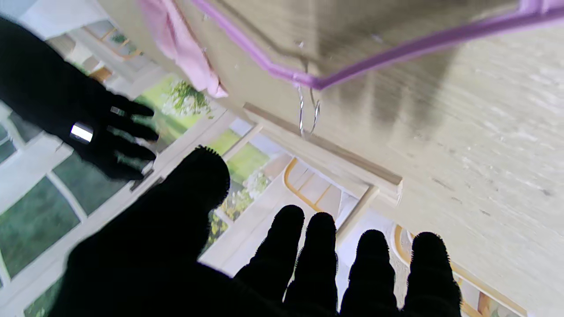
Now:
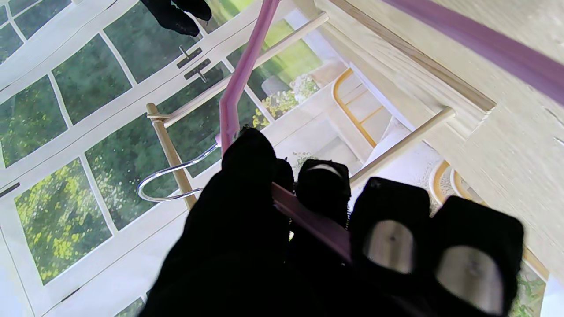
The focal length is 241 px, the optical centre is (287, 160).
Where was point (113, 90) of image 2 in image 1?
[59, 230]
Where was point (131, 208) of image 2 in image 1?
out of view
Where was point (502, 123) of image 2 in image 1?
[415, 191]
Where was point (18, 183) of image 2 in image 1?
out of view
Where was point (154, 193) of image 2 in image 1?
out of view
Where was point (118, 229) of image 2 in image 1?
out of view
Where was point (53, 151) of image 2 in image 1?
out of view
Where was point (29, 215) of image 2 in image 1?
out of view
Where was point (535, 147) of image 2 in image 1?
[446, 205]
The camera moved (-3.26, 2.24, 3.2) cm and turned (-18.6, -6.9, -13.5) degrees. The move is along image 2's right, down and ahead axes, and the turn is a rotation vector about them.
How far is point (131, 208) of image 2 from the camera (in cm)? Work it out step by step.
In image 1: out of view, so can't triangulate
Depth ~ 50.1 cm
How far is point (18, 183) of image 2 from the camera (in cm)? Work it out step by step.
In image 1: out of view, so can't triangulate
Depth ~ 54.2 cm
